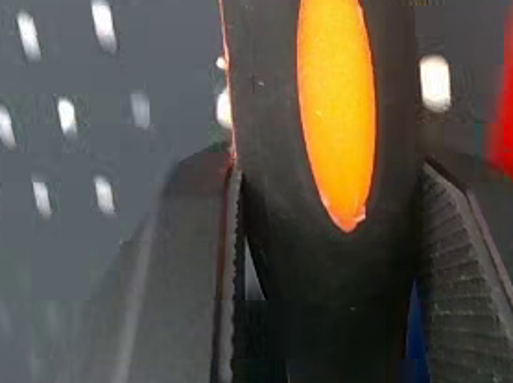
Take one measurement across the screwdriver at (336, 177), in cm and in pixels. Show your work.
Physical size ≈ 2.0 cm
Edges: (244, 187), (419, 170)
Size in the image = √((419 − 244)² + (187 − 170)²) = 176 px
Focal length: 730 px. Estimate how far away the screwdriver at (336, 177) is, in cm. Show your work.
Distance from the camera = focal length × physical size / size in the image = 730 × 2.0 / 176 = 8.3 cm
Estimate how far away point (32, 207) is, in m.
0.195
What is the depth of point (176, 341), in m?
0.061
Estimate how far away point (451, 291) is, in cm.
7.5
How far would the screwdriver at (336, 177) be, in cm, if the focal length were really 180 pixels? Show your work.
Distance from the camera = focal length × physical size / size in the image = 180 × 2.0 / 176 = 2.0 cm
